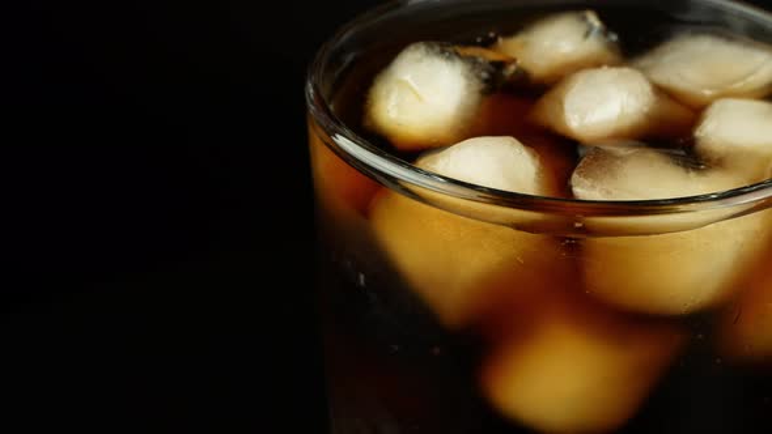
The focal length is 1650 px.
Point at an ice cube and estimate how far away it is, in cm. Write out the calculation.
Pixel: (463, 242)
Edges: (433, 310), (508, 137)
Size in the image = sqrt((508 - 433)^2 + (310 - 137)^2) = 189 px
Real size ≈ 2.9 cm
Depth = focal length * real size / size in the image = 1650 * 2.9 / 189 = 25.3 cm
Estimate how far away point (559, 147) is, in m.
0.274
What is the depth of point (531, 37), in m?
0.317
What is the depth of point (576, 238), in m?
0.243
